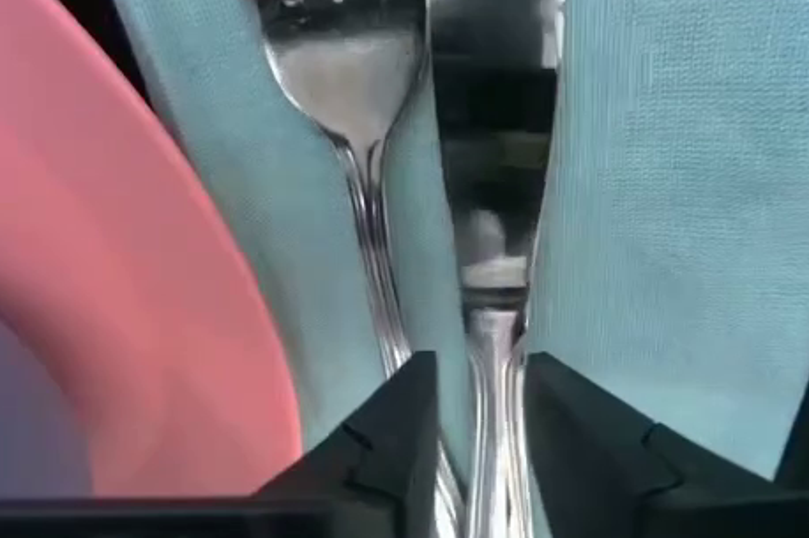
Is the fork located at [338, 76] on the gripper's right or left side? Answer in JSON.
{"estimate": "left"}
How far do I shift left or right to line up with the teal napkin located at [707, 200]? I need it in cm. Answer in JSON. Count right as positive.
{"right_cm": 3.4}
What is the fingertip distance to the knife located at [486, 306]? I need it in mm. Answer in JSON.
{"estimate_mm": 16}
